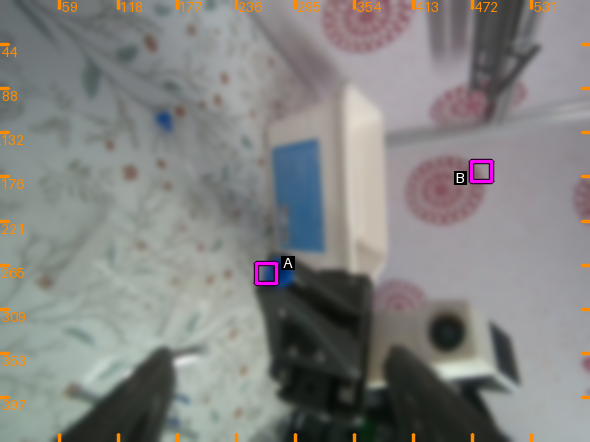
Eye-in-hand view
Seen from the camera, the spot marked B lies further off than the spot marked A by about 608 millimeters.
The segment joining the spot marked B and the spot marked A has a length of 849 millimeters.
